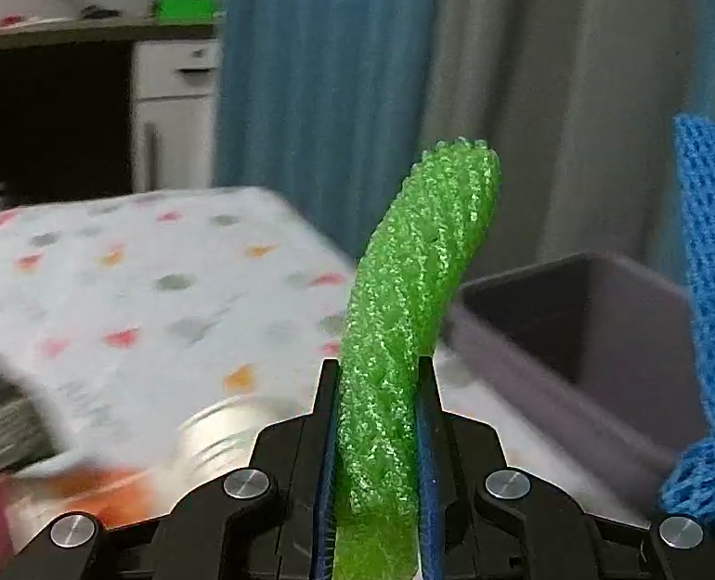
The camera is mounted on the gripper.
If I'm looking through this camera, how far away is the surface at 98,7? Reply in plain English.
Roughly 62.1 inches.
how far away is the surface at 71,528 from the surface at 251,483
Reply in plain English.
Around 1.1 inches, point to point.
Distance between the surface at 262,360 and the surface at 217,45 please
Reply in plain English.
My estimate is 45.6 inches.
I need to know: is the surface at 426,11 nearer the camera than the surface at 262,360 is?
Nope.
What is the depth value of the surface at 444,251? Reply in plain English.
About 5.2 inches.
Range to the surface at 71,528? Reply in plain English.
I'd say 2.8 inches.
